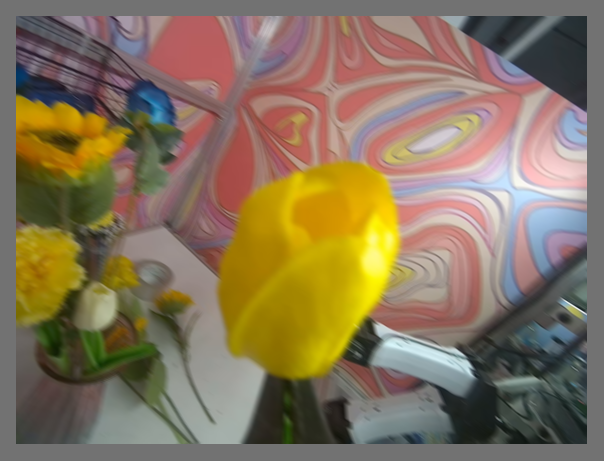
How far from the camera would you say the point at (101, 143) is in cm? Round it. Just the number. 17
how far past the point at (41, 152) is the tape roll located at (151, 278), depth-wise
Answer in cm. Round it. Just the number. 51
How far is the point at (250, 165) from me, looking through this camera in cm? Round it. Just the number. 83
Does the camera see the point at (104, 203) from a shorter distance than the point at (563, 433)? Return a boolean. True
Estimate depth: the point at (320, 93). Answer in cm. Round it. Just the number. 73
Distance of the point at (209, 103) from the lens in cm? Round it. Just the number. 71
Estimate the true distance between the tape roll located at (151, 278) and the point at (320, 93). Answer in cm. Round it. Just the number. 70
